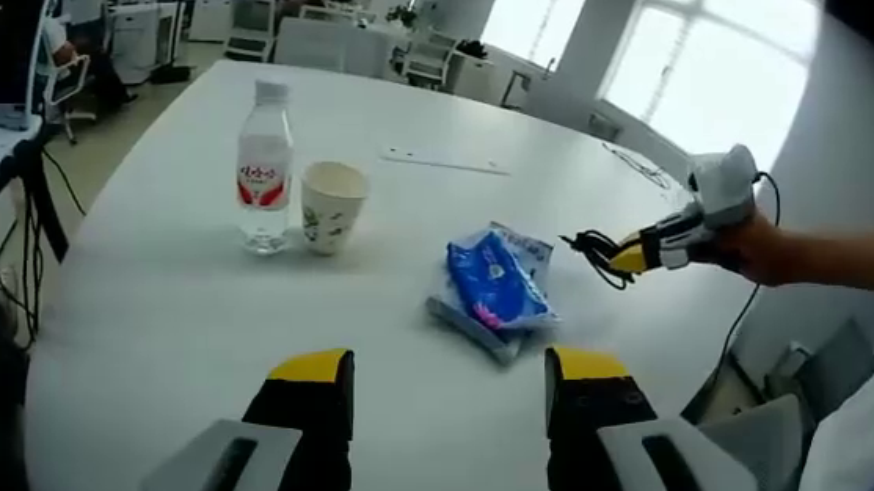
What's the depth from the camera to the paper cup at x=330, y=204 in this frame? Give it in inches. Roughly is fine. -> about 12 inches
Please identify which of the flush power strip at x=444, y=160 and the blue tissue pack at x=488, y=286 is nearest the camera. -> the blue tissue pack
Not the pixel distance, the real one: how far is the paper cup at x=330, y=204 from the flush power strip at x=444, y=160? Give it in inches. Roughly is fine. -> about 15 inches
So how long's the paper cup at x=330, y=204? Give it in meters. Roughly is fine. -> about 0.10 meters
